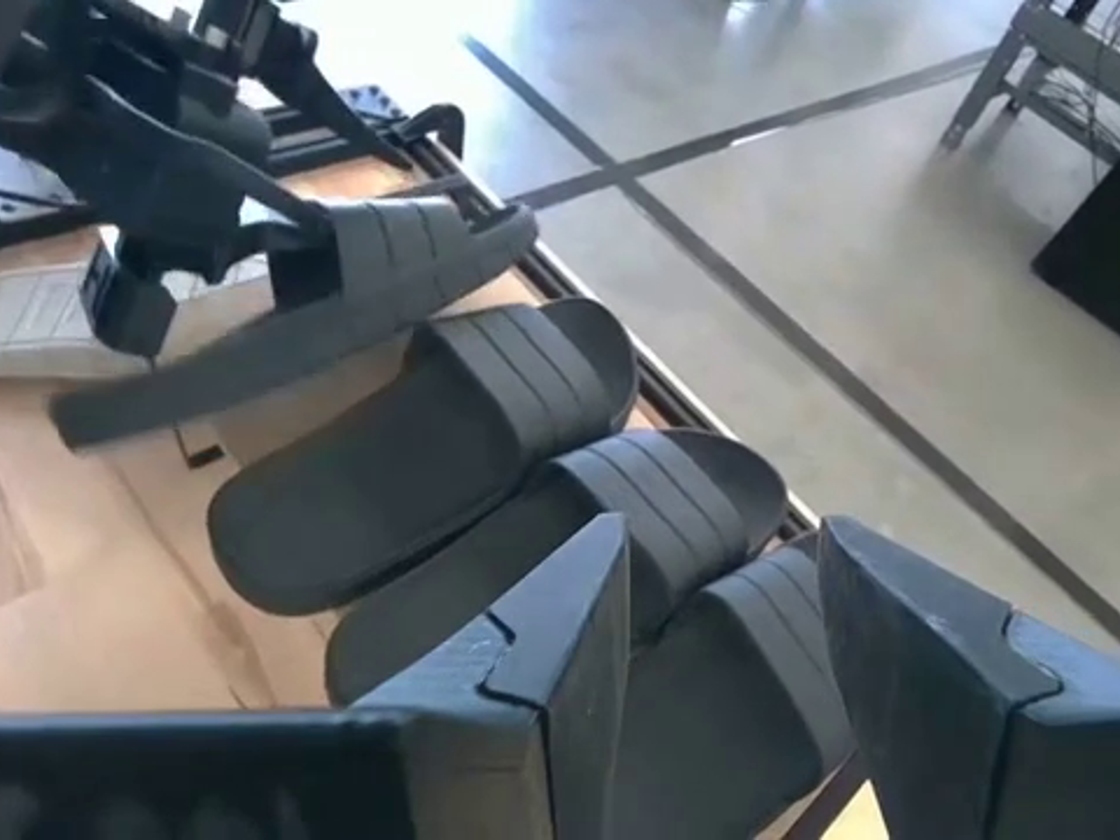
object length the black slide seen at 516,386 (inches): 9.4
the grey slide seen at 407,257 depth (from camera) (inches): 14.2
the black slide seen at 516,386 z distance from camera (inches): 14.8
